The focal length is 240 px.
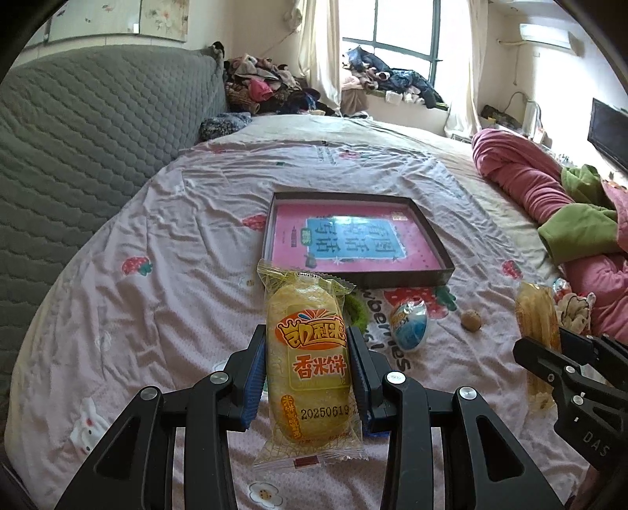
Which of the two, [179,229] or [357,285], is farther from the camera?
[179,229]

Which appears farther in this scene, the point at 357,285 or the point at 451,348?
the point at 357,285

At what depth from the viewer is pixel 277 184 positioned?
1.775ft

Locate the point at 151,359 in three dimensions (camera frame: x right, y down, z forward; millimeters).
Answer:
(-194, 111, 236)

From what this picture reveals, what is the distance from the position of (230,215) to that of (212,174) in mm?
230

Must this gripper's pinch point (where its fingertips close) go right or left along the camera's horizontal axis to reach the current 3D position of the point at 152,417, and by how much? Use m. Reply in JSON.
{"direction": "left", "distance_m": 0.048}

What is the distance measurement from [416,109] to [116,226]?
300.1 cm

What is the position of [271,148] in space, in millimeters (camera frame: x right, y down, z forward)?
(-133, -407, 743)

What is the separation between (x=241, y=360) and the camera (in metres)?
0.090

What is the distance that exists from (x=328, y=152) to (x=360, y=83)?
6.826 feet

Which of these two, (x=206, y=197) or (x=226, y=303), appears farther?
(x=206, y=197)

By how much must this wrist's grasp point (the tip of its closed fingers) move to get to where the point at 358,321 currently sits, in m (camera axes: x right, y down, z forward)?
(0.058, 0.029, 0.155)

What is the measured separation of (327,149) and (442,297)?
64.8cm

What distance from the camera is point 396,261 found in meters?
0.384

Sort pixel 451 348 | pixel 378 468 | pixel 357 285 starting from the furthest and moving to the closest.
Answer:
pixel 357 285
pixel 451 348
pixel 378 468

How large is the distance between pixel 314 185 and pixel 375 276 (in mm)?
311

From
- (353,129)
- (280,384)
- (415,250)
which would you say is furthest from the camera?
(353,129)

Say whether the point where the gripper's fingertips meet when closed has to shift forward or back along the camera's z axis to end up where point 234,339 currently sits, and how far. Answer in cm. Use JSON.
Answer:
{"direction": "forward", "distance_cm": 14.0}

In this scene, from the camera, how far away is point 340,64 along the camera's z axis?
1772 mm

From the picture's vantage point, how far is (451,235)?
0.437 meters

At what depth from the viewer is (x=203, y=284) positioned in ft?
1.082

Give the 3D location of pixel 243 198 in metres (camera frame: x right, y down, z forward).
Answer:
(-0.148, -0.156, 0.505)

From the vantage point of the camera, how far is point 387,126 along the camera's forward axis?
127.6 centimetres

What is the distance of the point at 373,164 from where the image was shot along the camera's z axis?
0.677 meters

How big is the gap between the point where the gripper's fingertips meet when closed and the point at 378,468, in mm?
167

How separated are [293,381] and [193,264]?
0.327 m

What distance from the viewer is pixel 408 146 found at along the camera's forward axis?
973 millimetres
